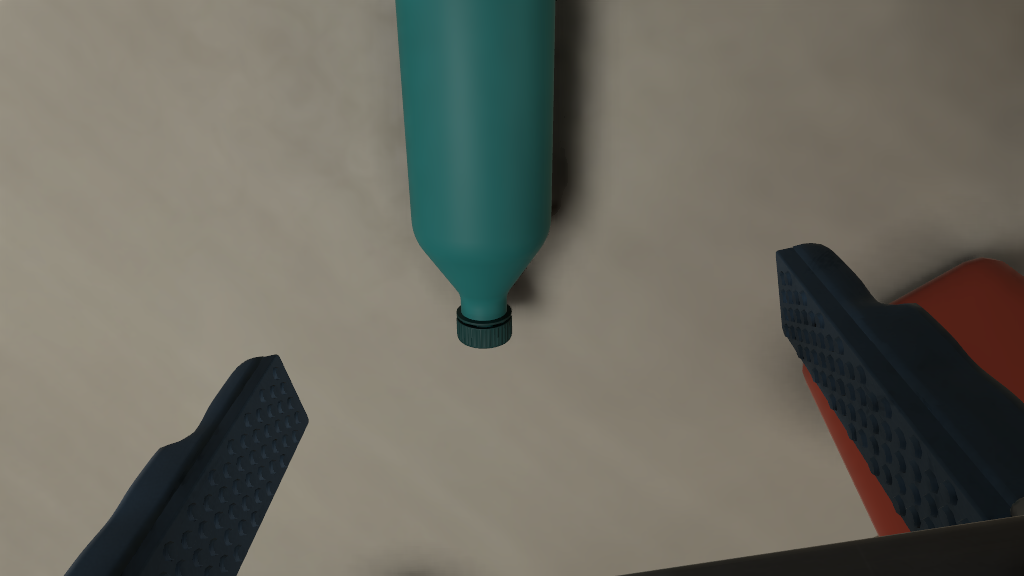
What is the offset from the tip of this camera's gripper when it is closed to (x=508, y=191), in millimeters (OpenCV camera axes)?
(-5, -61, 196)

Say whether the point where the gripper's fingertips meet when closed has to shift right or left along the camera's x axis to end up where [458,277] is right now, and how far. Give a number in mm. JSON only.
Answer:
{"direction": "left", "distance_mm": 33}

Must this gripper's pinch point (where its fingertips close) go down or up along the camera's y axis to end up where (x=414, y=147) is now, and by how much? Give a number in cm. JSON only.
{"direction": "up", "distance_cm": 8.4}

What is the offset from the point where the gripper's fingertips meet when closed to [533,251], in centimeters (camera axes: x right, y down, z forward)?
(0.9, -3.2, 22.6)

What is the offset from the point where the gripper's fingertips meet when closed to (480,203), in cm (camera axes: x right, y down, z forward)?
(-1.9, -5.5, 19.6)

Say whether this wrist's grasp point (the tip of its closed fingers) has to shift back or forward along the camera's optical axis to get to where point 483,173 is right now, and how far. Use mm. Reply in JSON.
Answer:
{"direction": "forward", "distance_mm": 189}

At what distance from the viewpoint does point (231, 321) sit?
0.49 metres

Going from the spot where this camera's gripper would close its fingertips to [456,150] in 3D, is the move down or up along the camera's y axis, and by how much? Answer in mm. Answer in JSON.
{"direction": "up", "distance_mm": 80}

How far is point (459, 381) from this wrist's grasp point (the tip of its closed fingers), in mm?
345

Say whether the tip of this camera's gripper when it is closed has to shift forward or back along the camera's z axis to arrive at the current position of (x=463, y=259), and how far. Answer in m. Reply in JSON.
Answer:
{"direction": "forward", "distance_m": 0.213}

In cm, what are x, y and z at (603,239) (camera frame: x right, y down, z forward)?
(5.8, -3.1, 43.3)

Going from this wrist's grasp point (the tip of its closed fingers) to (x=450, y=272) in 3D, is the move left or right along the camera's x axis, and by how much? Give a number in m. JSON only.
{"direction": "left", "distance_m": 0.037}

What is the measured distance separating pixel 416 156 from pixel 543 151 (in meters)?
0.07

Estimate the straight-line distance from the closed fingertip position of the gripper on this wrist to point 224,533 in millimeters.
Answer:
70

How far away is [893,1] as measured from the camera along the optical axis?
358mm

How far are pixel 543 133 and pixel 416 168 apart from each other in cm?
6.8

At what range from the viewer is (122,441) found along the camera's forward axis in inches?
22.01

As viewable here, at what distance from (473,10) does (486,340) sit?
18.6 cm

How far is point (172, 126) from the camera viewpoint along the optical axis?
0.44 meters

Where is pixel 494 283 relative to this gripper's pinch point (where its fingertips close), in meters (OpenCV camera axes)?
(-0.013, -0.014, 0.233)
